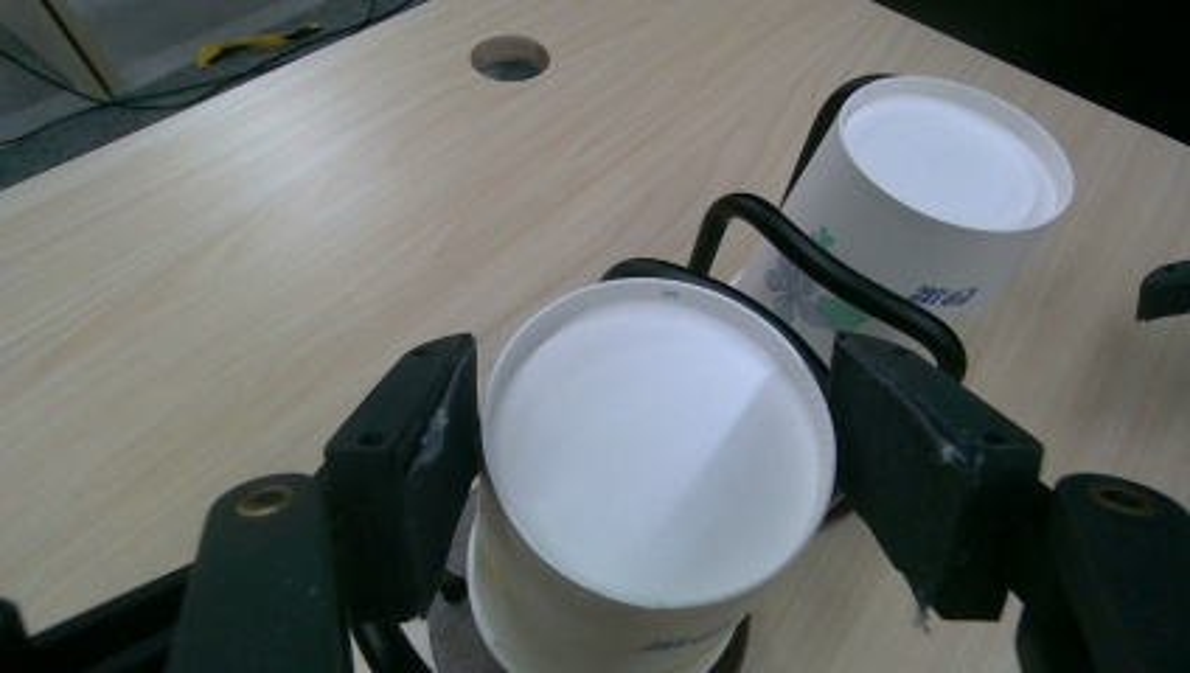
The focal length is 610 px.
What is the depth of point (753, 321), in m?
0.093
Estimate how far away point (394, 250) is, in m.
0.292
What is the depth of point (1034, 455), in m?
0.065
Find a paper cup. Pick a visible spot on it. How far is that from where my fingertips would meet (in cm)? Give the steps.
Where the fingertips would meet: pixel (647, 377), depth: about 11.4 cm
Paper cup: pixel (658, 436), depth: about 8.5 cm
Ahead = object depth - fingertip depth = 8.5 - 11.4 = -2.9 cm
Right of the fingertips: about -0.1 cm
Down from the fingertips: about 0.6 cm
Total distance = sqrt(ahead^2 + right^2 + down^2) = sqrt((-2.9)^2 + (-0.1)^2 + 0.6^2) = 3.0 cm
